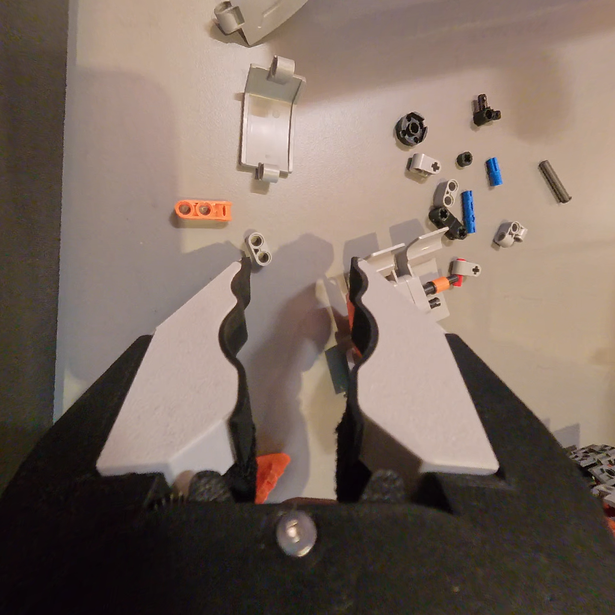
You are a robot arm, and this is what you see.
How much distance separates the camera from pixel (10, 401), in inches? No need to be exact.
Pixel (10, 401) sits about 5 inches away.

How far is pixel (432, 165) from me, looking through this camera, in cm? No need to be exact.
18 centimeters or so.

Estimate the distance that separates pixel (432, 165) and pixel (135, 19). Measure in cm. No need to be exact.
It's about 15 centimeters.

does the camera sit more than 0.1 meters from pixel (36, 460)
No

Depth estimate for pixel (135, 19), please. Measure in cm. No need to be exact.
About 13 centimeters.

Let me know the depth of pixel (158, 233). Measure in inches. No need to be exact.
About 6 inches.

